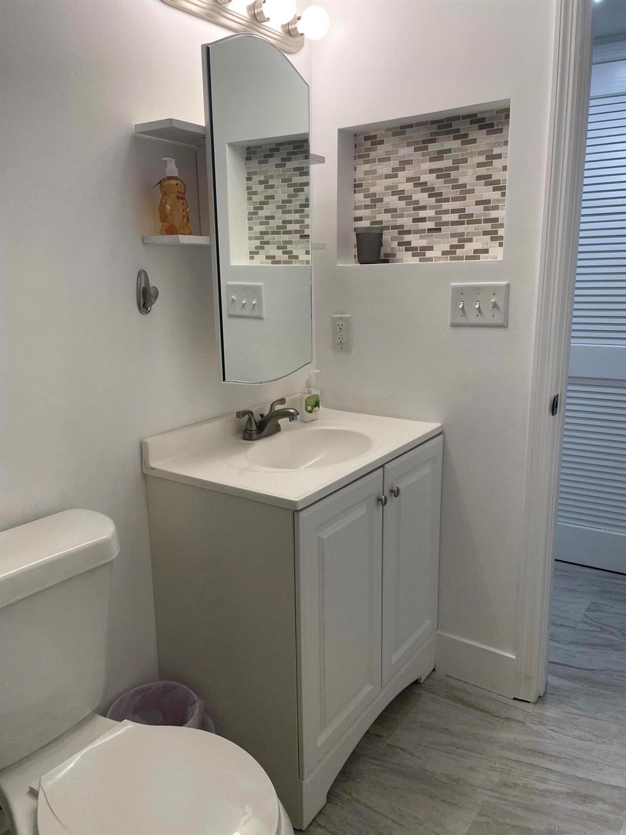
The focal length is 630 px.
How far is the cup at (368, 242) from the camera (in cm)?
199.5
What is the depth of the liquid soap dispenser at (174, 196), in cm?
149.8
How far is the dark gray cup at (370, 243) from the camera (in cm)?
199.5
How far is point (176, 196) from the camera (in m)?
1.467
